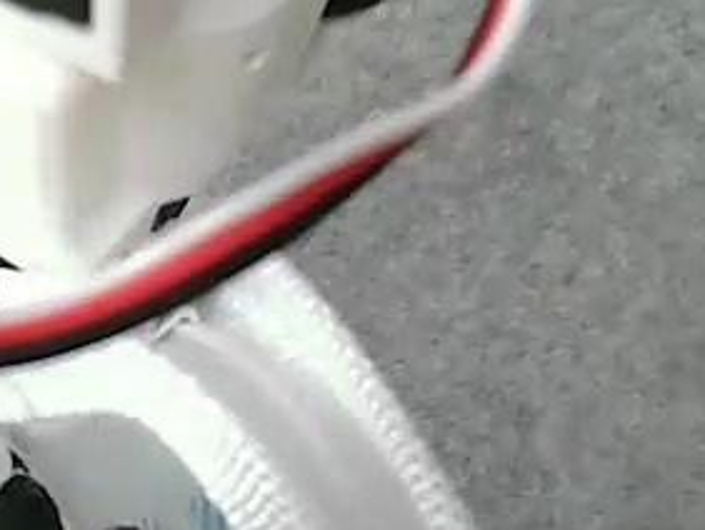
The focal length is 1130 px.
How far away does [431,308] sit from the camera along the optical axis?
396mm

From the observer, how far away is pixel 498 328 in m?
0.383

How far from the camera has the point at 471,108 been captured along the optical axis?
0.450m

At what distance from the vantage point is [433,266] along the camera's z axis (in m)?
0.407

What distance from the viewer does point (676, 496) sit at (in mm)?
331

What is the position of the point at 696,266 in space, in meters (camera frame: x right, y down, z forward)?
(0.107, 0.001, 0.379)

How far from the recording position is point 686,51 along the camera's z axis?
0.439 meters

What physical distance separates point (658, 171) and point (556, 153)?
0.036m

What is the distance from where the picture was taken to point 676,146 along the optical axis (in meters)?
0.412

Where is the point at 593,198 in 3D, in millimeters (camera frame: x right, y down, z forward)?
(81, -22, 408)

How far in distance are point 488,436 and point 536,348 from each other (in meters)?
0.035

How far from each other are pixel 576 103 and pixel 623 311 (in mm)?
96

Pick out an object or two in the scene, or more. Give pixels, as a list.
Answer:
- zipper band (306,423)

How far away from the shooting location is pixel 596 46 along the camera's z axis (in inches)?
17.85
